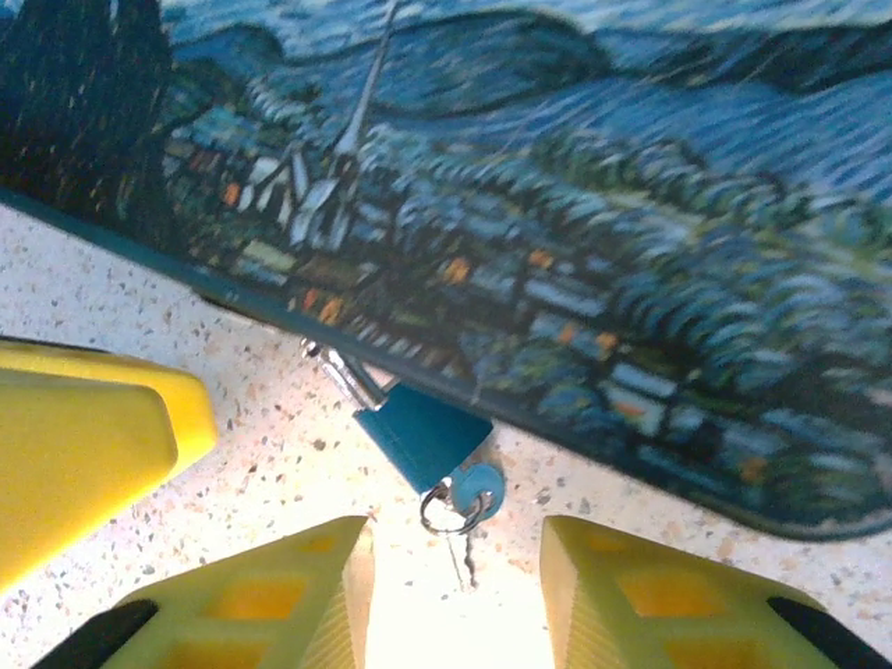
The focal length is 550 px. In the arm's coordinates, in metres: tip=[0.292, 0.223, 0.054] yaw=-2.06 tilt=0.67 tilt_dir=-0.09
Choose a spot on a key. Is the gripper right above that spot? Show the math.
Key: pixel (471, 491)
Where the gripper would land: (508, 505)
Gap right in the picture: about -0.009 m
Gap up in the picture: about 0.003 m
Picture right, in the arm's axes = (cos(yaw), sin(yaw)) = (cos(-2.06), sin(-2.06)) = (-0.470, -0.883)
Picture up, in the arm's axes = (-sin(yaw), cos(yaw)) = (0.883, -0.470)
Move = gap right * picture right + gap up * picture up = -0.009 * (-0.470, -0.883) + 0.003 * (0.883, -0.470) = (0.007, 0.007) m
Goal = tip + move = (0.292, 0.223) + (0.007, 0.007) = (0.299, 0.230) m
Distance to move = sqrt(0.007^2 + 0.007^2) = 0.010 m
Lined up (within 0.02 m)? 0.010 < 0.02, so yes
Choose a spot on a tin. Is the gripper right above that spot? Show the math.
Tin: pixel (558, 211)
Where the gripper would land: (508, 505)
Gap right in the picture: about 0.023 m
Gap up in the picture: about 0.044 m
Picture right, in the arm's axes = (cos(yaw), sin(yaw)) = (cos(-2.06), sin(-2.06)) = (-0.470, -0.883)
Picture up, in the arm's axes = (-sin(yaw), cos(yaw)) = (0.883, -0.470)
Move = gap right * picture right + gap up * picture up = 0.023 * (-0.470, -0.883) + 0.044 * (0.883, -0.470) = (0.028, -0.041) m
Goal = tip + move = (0.292, 0.223) + (0.028, -0.041) = (0.320, 0.182) m
Distance to move = sqrt(0.028^2 + (-0.041)^2) = 0.050 m
Lined up (within 0.02 m)? 0.050 >= 0.02, so no
